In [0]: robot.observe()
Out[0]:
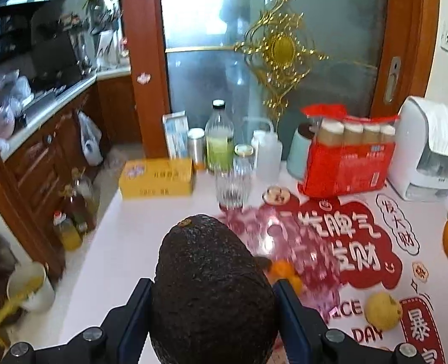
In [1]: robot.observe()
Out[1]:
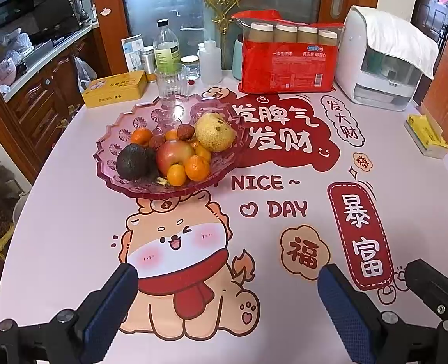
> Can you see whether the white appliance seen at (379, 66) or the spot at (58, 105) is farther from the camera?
the spot at (58, 105)
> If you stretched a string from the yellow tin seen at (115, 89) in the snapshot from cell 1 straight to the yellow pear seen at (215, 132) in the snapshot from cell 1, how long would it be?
0.403 m
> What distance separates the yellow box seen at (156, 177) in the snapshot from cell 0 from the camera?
0.621 m
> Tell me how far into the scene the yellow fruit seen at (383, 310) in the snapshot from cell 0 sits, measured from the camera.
0.336 m
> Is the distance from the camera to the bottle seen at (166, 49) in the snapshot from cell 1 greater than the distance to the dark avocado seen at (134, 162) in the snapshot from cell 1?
yes
